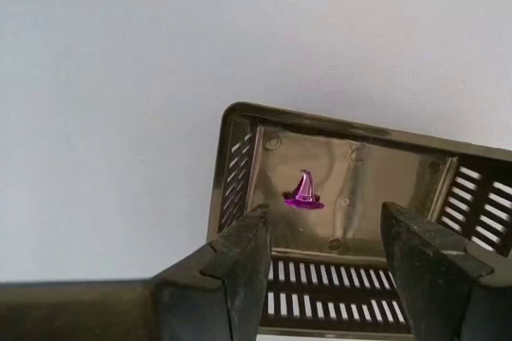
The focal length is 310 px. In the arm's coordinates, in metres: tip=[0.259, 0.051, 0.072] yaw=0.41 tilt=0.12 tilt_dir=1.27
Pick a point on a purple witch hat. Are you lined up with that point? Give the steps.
Purple witch hat: pixel (302, 189)
Where the gripper would land: (305, 170)
Error right in the image ≈ -0.001 m
Error up in the image ≈ -0.012 m
Image right, in the arm's axes = (cos(yaw), sin(yaw)) = (cos(0.41), sin(0.41)) = (0.917, 0.399)
Image up, in the arm's axes = (-sin(yaw), cos(yaw)) = (-0.399, 0.917)
Move = error right · image right + error up · image up = -0.001 · (0.917, 0.399) + (-0.012) · (-0.399, 0.917) = (0.004, -0.011) m
New position = tip + move = (0.259, 0.051) + (0.004, -0.011) = (0.263, 0.040) m
Length of the move = √(0.004² + (-0.011)²) = 0.012 m
Lined up (within 0.02 m)? 0.012 < 0.02, so yes
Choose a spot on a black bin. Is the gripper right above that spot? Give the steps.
Black bin: pixel (374, 204)
Where the gripper would land: (305, 170)
Error right in the image ≈ 0.044 m
Error up in the image ≈ -0.024 m
Image right, in the arm's axes = (cos(yaw), sin(yaw)) = (cos(0.41), sin(0.41)) = (0.917, 0.399)
Image up, in the arm's axes = (-sin(yaw), cos(yaw)) = (-0.399, 0.917)
Move = error right · image right + error up · image up = 0.044 · (0.917, 0.399) + (-0.024) · (-0.399, 0.917) = (0.050, -0.004) m
New position = tip + move = (0.259, 0.051) + (0.050, -0.004) = (0.309, 0.047) m
Length of the move = √(0.050² + (-0.004)²) = 0.050 m
Lined up (within 0.02 m)? 0.050 ≥ 0.02, so no
